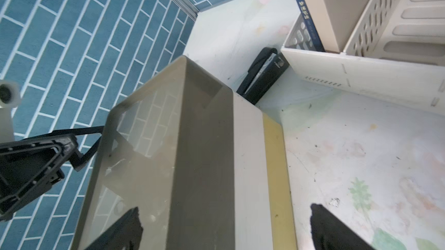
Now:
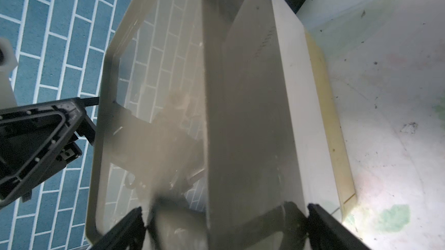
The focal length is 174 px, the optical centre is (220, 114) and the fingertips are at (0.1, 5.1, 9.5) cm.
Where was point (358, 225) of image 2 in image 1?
out of view
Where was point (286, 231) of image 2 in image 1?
out of view
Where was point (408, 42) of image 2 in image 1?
[336, 136]
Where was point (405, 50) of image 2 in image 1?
[334, 141]
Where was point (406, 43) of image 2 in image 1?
[334, 136]
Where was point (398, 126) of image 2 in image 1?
[328, 199]
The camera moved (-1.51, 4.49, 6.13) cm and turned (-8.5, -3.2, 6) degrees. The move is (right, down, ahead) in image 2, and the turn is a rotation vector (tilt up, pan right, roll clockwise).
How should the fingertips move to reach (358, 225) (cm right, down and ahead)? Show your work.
Same point in image 1: out of view, so can't triangulate
Estimated depth ≈ 19.2 cm
Right of the camera ≈ 15.3 cm
Down from the camera ≈ 11.4 cm
Offset = (right, down, depth) − fingertips = (15.3, 11.4, 19.2) − (0.1, 5.1, 9.5) = (15.2, 6.3, 9.7) cm
Between the fingers? no
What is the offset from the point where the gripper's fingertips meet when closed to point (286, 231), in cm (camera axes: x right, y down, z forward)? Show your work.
Same point in image 1: out of view, so can't triangulate
Estimated depth ≈ 8.2 cm
Right of the camera ≈ 3.1 cm
Down from the camera ≈ 5.2 cm
Offset = (right, down, depth) − fingertips = (3.1, 5.2, 8.2) − (0.1, 5.1, 9.5) = (3.0, 0.1, -1.3) cm
Between the fingers? maybe
